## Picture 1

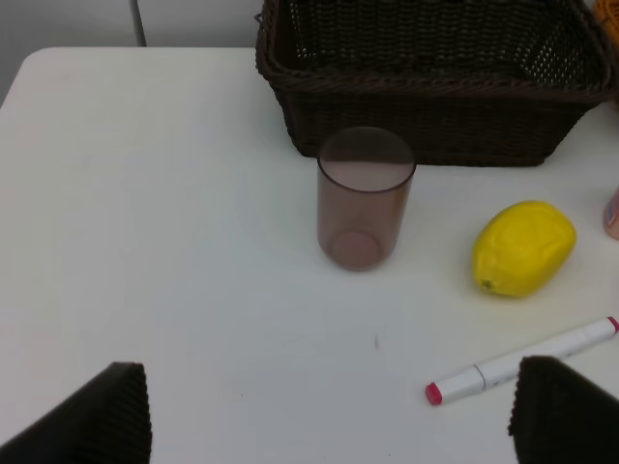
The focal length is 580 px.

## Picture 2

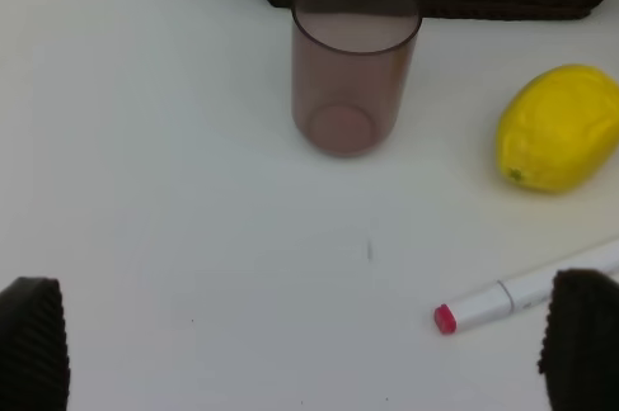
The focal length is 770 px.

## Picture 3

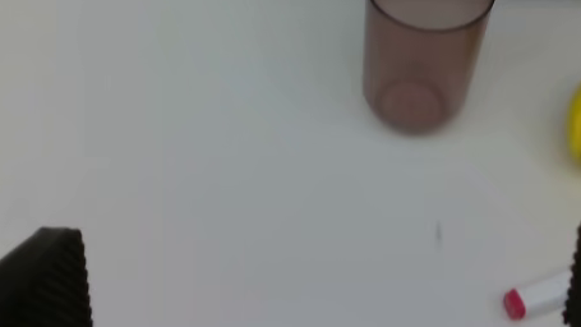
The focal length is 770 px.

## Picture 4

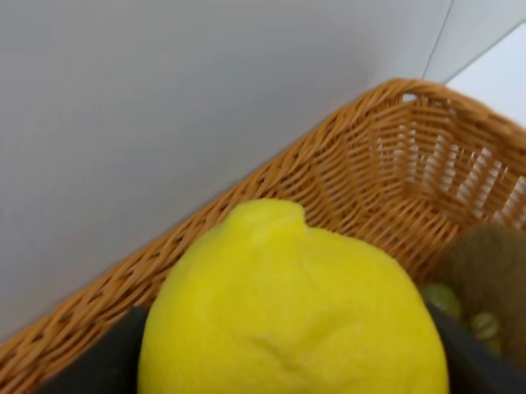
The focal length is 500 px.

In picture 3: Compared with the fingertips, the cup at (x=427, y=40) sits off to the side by 2.3 in to the right.
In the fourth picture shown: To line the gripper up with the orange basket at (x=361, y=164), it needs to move 1.9 in to the right.
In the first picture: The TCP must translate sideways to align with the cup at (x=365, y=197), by 1.2 in to the right.
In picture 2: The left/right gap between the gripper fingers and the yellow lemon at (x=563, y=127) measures 5.7 in to the right.
